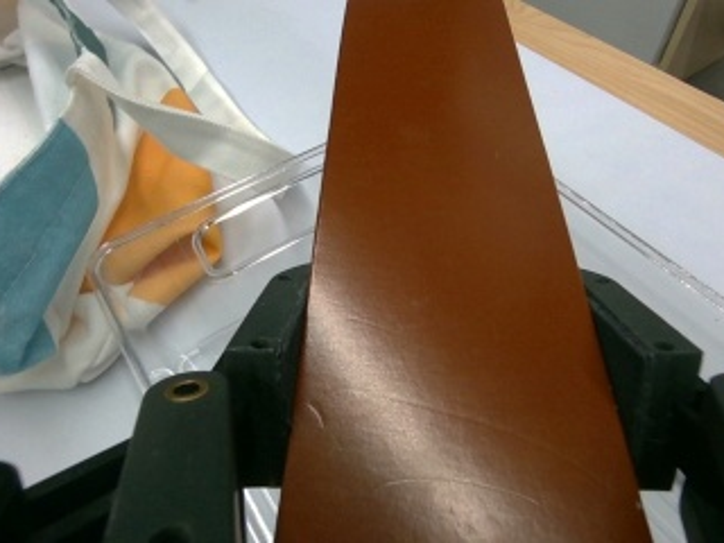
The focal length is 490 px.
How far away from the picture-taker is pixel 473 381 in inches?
3.01

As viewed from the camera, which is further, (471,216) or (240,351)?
(471,216)

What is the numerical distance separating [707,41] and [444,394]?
65.87 inches

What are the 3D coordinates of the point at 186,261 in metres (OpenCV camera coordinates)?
(-0.084, -0.005, 0.242)

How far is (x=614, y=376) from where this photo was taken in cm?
7.5

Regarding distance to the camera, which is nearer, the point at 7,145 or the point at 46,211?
the point at 46,211

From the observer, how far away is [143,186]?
0.843ft

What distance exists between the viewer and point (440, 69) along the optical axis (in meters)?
0.152

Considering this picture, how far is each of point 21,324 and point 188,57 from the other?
10.74 inches

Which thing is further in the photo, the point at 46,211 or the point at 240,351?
the point at 46,211

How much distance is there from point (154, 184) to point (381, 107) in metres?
0.166

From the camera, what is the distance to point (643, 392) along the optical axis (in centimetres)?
6.8

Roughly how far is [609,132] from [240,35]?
303 mm

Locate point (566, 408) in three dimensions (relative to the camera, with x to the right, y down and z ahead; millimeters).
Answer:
(32, 21, 73)

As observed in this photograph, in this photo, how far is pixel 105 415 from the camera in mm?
213

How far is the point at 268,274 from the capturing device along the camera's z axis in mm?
255

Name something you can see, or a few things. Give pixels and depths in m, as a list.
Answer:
- bag (19, 204): 0.180 m
- brown box (437, 281): 0.088 m

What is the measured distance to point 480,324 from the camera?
0.271ft
